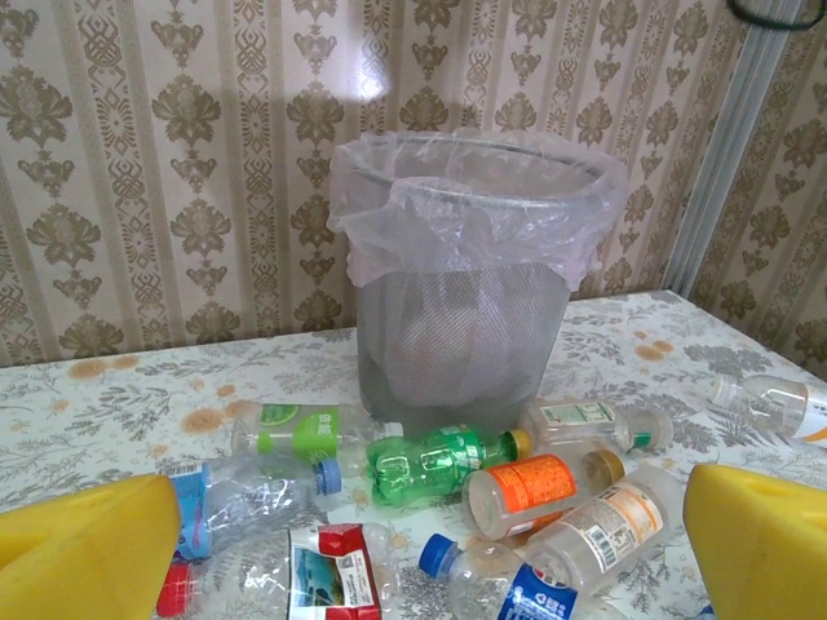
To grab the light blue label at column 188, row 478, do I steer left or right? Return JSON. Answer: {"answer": "left"}
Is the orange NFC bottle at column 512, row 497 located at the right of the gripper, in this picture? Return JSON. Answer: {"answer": true}
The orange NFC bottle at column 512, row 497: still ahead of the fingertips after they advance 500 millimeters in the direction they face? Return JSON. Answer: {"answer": false}
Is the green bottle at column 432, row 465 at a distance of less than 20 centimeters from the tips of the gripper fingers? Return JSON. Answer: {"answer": false}
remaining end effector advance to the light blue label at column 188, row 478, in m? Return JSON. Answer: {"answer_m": 0.245}
